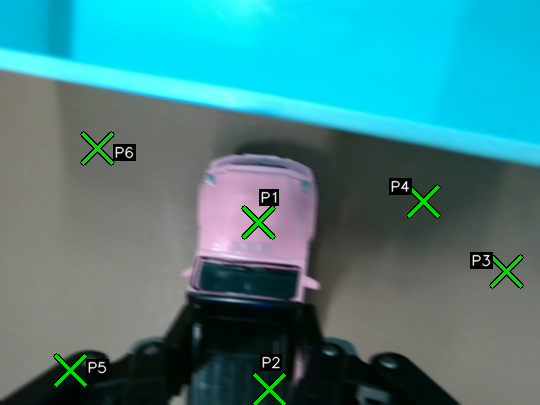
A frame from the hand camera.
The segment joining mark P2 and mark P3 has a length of 14 centimeters.
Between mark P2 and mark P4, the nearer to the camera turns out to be mark P2.
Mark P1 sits 14 centimeters from the camera.
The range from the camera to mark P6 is 18 centimeters.
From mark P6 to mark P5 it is 12 centimeters.
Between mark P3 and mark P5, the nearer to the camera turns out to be mark P5.
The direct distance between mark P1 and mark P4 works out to 9 centimeters.
